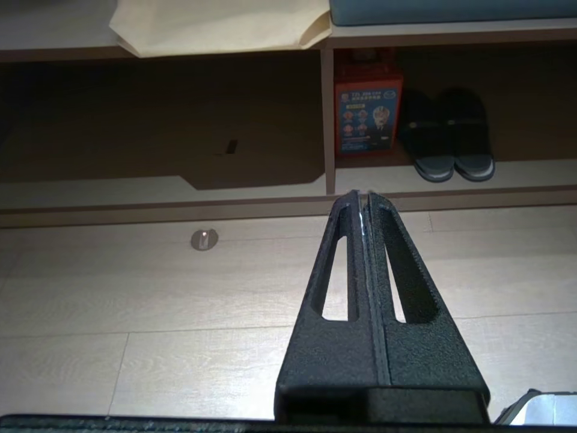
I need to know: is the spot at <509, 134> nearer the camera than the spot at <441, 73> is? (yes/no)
yes
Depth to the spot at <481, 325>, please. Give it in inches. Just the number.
28.1
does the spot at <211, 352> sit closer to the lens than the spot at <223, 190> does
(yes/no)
yes
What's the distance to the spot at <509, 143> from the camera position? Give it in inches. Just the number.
33.8
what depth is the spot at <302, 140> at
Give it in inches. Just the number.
36.2
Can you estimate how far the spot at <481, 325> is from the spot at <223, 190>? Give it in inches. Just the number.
23.2
